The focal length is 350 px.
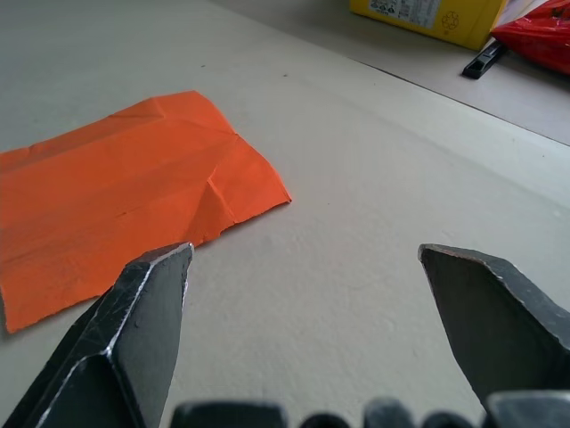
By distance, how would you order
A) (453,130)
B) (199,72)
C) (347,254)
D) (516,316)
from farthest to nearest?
1. (199,72)
2. (453,130)
3. (347,254)
4. (516,316)

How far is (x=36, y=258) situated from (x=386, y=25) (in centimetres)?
34.6

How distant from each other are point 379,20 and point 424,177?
0.23 meters

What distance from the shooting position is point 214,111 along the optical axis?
243 mm

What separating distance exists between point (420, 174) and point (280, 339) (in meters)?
0.12

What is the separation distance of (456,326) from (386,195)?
0.11 metres

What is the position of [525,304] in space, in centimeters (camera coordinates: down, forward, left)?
(1.7, 6.4, -4.4)

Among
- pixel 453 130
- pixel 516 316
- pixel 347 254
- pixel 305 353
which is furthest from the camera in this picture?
pixel 453 130

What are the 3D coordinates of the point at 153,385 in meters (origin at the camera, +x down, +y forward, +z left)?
(0.036, 0.071, 0.027)

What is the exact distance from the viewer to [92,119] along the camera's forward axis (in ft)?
0.80

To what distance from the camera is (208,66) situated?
28.3cm

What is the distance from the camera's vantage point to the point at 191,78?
27.2cm

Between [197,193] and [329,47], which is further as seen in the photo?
[329,47]

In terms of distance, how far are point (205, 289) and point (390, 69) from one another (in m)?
0.23

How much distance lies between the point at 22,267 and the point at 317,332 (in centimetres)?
14.5

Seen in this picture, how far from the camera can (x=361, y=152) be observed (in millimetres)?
212

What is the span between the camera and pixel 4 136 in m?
0.23

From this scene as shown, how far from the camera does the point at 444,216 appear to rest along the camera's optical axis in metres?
0.18

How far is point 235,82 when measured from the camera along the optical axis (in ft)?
0.87

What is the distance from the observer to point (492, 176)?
0.20 metres

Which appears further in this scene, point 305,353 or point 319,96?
point 319,96

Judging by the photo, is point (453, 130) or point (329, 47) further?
point (329, 47)

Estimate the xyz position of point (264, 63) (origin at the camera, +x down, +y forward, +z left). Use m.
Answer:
(-0.121, 0.286, 0.017)
